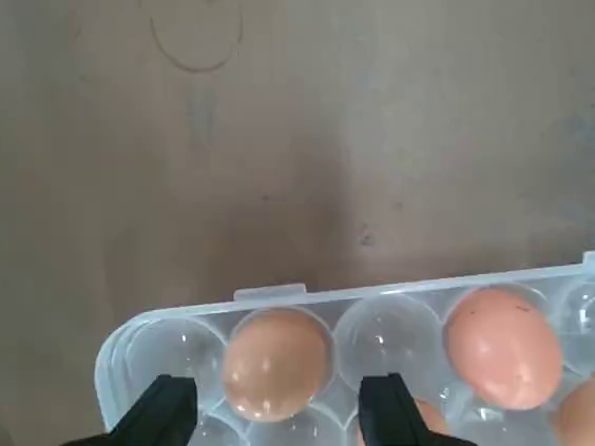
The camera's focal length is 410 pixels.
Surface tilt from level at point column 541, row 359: 28 degrees
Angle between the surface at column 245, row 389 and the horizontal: 18 degrees
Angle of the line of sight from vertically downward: 8 degrees
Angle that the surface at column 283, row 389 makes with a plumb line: 70 degrees
